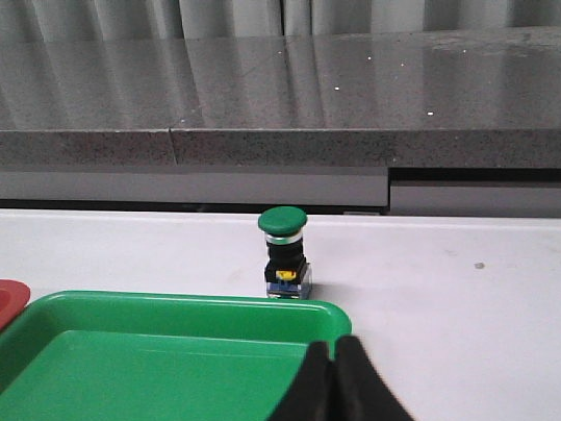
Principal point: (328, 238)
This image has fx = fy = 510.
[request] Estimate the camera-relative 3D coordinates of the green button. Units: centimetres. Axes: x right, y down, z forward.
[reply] (-3.7, -1.3, 38.7)
